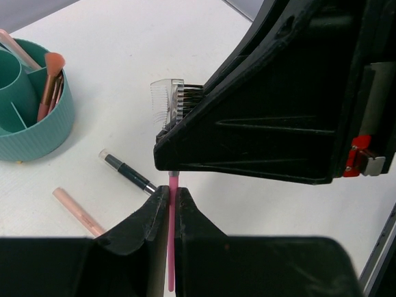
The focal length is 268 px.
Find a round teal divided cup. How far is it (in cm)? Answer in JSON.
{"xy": [32, 134], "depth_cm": 31.6}
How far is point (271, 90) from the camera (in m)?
0.11
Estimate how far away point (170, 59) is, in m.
0.51
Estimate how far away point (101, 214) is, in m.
0.37
